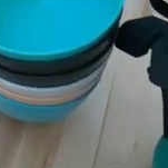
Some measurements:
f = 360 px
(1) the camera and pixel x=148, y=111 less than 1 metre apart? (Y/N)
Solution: Y
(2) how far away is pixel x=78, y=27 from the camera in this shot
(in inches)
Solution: 14.3
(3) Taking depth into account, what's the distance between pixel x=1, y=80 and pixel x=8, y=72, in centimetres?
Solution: 1.5
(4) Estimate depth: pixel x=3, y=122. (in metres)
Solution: 0.418
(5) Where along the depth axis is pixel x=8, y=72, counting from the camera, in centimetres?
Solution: 30.6
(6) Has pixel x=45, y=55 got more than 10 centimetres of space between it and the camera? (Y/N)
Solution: Y
